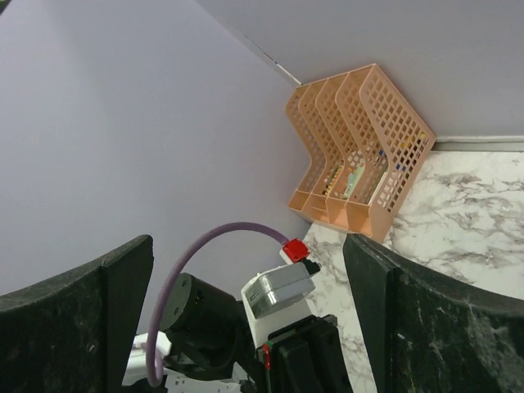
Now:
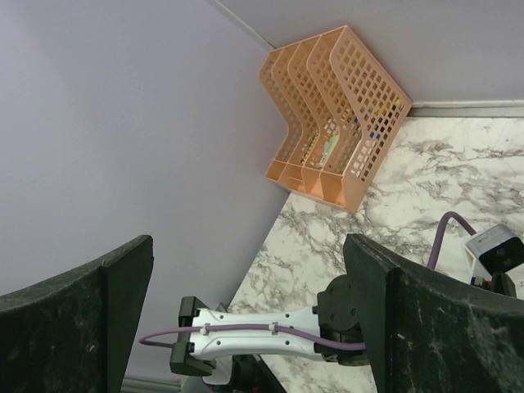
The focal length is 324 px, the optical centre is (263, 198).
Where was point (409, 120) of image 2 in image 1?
[434, 154]
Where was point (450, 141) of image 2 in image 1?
[478, 174]
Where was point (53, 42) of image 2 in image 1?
[99, 74]
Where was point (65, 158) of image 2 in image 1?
[98, 181]
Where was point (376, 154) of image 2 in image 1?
[401, 185]
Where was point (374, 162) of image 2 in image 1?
[400, 193]
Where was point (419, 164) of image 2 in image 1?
[447, 196]
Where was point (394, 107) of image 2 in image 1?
[419, 141]
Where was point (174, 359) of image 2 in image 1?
moved
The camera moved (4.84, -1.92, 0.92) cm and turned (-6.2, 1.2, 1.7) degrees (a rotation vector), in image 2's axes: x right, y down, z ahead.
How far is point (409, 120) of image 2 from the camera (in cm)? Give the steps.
In image 1: (434, 154)
Lens distortion: small
Without the rotation = (434, 154) rotated by (6.2, -1.2, -1.7) degrees = (427, 113)
Shift in x = 427 - 409 = 18 px
Pixels from centre = 427 - 263 = 164 px
Depth = (focal length * move right - pixels from centre * move ahead) / shift = (324 * 4.84 - 164 * 0.92) / 18 = (1568.16 - 150.88) / 18 = 1417.28 / 18 = 78.7 cm
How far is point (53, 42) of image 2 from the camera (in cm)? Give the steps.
In image 1: (99, 74)
Lens distortion: small
Without the rotation = (99, 74) rotated by (6.2, -1.2, -1.7) degrees = (78, 36)
Shift in x = 78 - 53 = 25 px
Pixels from centre = 78 - 263 = -185 px
Depth = (focal length * move right - pixels from centre * move ahead) / shift = (324 * 4.84 - (-185) * 0.92) / 25 = (1568.16 - (-170.2)) / 25 = 1738.36 / 25 = 69.5 cm
